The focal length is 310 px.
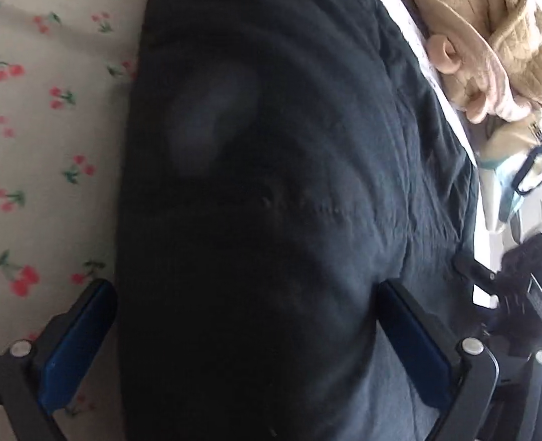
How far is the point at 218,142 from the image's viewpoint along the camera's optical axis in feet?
0.313

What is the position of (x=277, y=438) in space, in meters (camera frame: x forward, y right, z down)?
(0.075, 0.003, 0.065)

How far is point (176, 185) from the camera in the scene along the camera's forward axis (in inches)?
3.74

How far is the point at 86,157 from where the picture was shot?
0.341 feet

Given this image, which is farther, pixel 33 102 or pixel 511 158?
pixel 511 158

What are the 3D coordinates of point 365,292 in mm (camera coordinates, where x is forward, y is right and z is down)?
(107, 35, 26)

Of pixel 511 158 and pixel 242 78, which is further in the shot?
pixel 511 158

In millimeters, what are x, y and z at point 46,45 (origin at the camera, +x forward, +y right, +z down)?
(88, -93, -72)

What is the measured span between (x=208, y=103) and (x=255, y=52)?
27mm

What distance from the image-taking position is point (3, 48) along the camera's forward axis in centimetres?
7.4

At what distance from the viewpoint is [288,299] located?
86 millimetres

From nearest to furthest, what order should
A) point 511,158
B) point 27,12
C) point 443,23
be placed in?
point 27,12
point 443,23
point 511,158

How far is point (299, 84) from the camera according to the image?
0.334 feet

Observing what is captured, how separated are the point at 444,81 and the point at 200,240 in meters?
0.630

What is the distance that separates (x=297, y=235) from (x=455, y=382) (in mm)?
63

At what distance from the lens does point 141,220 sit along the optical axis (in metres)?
0.097

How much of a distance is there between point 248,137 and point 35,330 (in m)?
0.104

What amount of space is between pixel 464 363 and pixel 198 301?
3.08 inches

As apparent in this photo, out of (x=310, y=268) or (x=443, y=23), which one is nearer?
(x=310, y=268)

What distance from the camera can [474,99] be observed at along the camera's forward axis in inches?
19.94

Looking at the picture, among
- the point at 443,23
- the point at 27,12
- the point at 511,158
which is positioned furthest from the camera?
the point at 511,158

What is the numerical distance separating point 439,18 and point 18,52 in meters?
0.656

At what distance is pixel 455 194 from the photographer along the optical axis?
0.767ft
